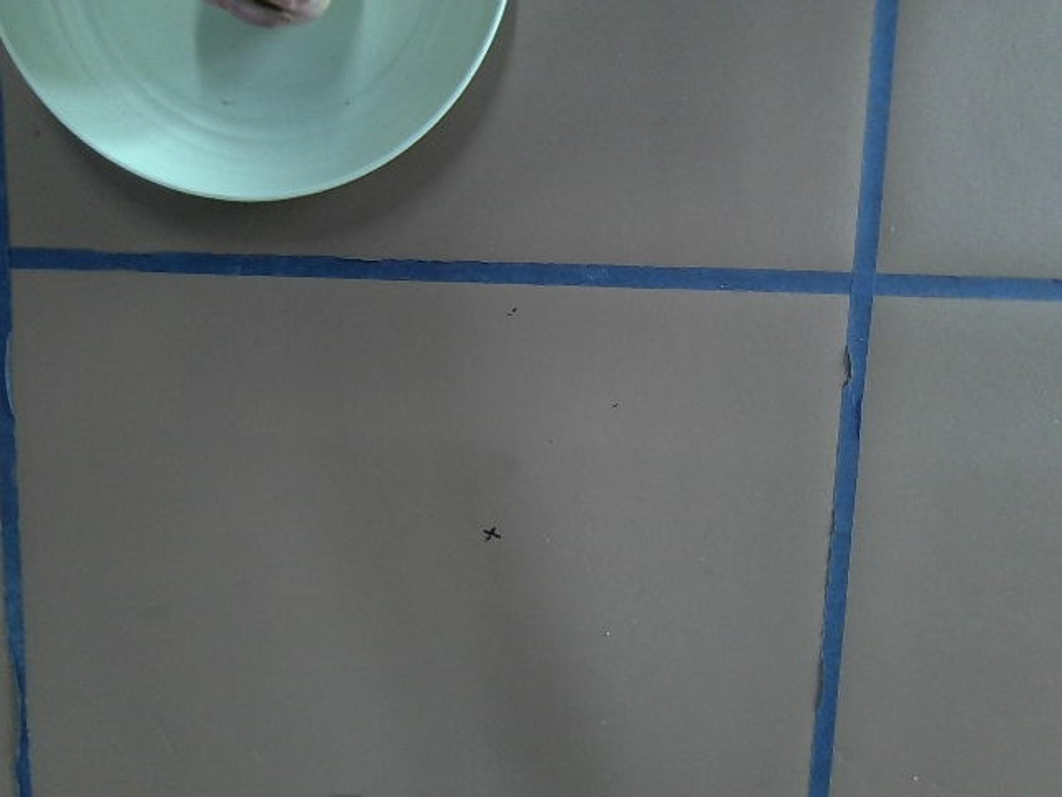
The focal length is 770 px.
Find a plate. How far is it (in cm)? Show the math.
Pixel: (216, 107)
Opposite edges: (42, 100), (455, 100)
Size in the image = 455 - 42 = 413 px
Real size ≈ 17.6 cm
Distance from the camera = focal length * real size / size in the image = 770 * 17.6 / 413 = 32.8 cm
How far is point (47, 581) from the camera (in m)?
0.38
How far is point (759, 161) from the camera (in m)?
0.35
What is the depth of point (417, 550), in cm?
37.3
